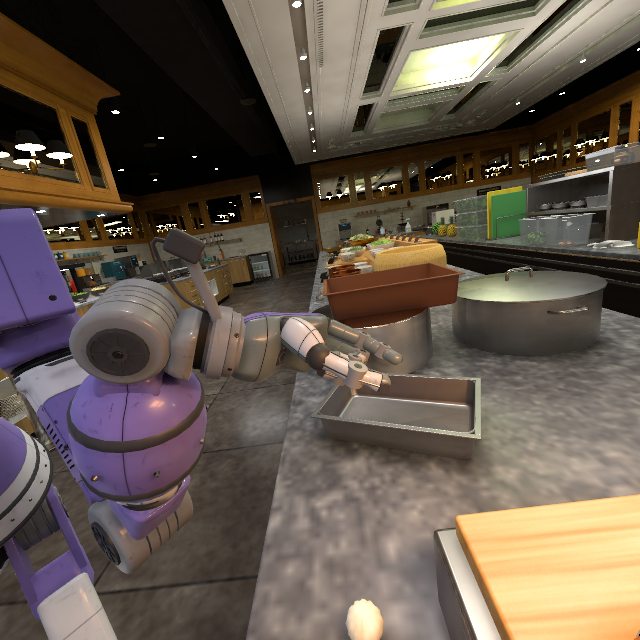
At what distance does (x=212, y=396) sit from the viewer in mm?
2769

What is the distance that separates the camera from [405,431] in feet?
1.807

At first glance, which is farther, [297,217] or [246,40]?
[297,217]

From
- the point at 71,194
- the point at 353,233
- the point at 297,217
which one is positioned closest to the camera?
the point at 71,194

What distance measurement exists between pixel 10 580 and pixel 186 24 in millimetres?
4659

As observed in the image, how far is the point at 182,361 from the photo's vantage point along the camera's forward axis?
0.836 feet

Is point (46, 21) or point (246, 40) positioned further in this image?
point (46, 21)

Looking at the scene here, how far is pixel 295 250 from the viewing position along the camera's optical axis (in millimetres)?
13603

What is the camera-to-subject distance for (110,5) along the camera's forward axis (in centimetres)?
292.8

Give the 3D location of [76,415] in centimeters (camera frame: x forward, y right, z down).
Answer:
(25.9, -19.8, 7.8)

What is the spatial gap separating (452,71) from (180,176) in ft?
24.848

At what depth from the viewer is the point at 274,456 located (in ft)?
6.150

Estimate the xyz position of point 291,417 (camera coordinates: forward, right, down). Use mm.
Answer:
(739, -66, 227)

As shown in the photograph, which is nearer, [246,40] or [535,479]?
[535,479]

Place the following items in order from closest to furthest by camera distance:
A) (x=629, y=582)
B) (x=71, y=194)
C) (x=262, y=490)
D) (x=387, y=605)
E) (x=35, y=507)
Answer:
(x=629, y=582) < (x=387, y=605) < (x=35, y=507) < (x=262, y=490) < (x=71, y=194)

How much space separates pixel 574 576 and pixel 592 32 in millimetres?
6131

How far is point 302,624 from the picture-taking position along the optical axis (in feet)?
1.131

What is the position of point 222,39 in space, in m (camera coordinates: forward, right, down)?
(4.131, -1.266, -3.642)

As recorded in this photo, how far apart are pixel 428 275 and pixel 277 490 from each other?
2.768 feet

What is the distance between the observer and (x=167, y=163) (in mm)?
9222

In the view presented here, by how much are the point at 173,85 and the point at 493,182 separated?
8438 millimetres

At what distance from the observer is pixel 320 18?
2781 millimetres

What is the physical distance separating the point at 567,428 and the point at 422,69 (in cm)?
597.4
